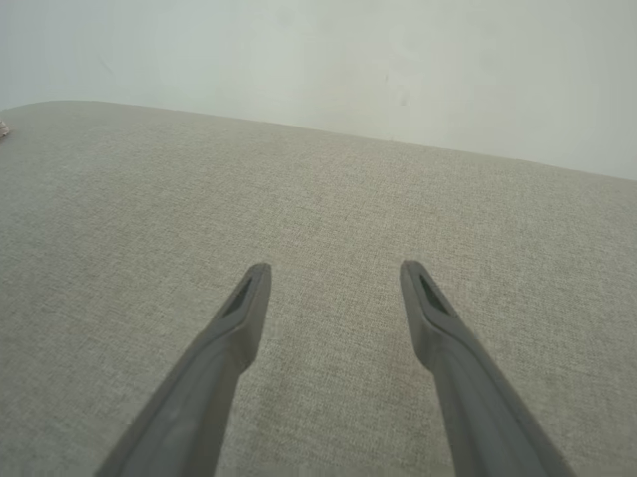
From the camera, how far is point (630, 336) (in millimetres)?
137

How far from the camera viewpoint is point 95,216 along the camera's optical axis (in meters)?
0.221

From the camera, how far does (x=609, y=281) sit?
0.165 metres

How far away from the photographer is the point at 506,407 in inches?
2.29

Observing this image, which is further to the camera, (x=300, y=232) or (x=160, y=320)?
(x=300, y=232)

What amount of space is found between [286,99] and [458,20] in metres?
0.268

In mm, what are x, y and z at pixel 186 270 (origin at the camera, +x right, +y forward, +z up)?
(-71, 182, -17)

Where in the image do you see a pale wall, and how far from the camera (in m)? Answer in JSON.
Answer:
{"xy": [386, 59], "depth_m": 0.461}

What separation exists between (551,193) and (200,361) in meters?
0.281

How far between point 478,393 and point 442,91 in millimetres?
478

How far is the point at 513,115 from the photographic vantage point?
43.3 centimetres

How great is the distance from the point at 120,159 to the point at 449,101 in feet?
1.334

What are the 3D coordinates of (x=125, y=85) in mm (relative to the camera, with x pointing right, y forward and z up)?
(-355, 649, 281)

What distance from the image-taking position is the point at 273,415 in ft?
0.400

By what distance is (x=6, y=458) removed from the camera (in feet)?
0.393

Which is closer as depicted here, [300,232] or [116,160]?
[300,232]

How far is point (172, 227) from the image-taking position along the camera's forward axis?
21.0 cm

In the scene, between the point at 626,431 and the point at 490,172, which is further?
the point at 490,172
